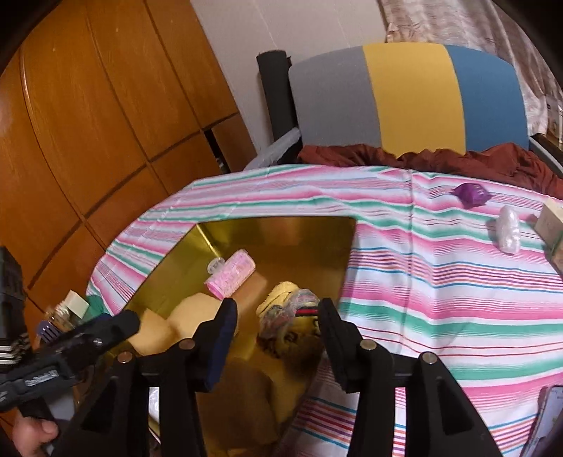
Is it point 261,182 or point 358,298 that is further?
point 261,182

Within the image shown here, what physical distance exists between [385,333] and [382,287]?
5.2 cm

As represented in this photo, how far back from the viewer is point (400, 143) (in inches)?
27.68

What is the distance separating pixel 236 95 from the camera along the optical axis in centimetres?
116.4

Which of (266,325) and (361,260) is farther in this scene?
(361,260)

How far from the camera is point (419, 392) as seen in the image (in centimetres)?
5.0

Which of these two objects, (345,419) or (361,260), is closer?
(345,419)

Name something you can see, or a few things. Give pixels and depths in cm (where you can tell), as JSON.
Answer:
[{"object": "purple clip", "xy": [470, 194]}, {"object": "striped cloth", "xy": [440, 281], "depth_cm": 18.3}]

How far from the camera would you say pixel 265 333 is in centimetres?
16.4

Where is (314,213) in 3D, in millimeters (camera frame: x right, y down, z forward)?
(61, -53, 344)

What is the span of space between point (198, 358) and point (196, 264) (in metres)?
0.308

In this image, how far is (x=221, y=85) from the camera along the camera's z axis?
3.497 ft

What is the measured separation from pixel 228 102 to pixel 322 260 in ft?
4.382

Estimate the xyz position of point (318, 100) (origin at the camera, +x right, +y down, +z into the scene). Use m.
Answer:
(0.186, -0.642, 0.788)

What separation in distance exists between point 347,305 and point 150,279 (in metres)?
0.280

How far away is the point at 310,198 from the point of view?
37.9 cm

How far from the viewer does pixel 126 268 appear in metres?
0.459

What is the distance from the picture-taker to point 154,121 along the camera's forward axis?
0.768 meters
